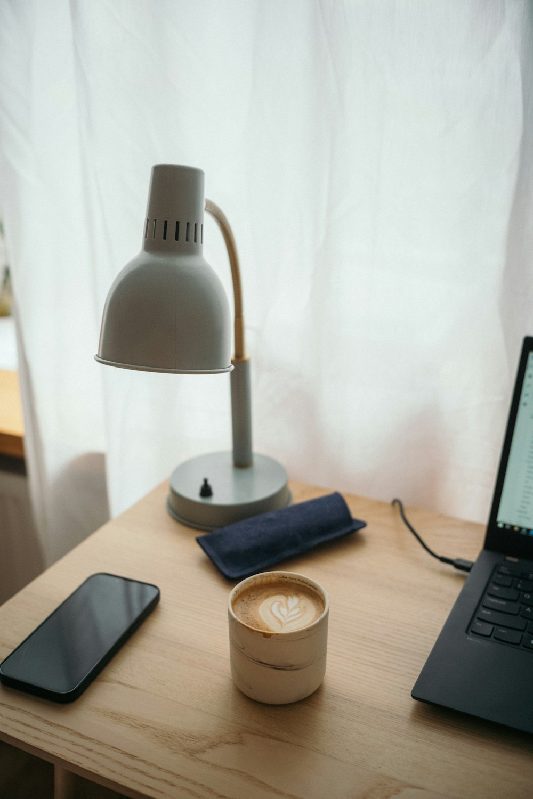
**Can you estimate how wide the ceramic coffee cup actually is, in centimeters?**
7.6cm

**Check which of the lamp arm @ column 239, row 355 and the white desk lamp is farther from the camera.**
the lamp arm

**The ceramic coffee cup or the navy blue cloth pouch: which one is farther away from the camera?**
the navy blue cloth pouch

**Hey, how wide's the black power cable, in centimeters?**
0.4cm

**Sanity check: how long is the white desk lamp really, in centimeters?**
30.1cm

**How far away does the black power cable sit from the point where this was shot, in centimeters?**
86.3cm

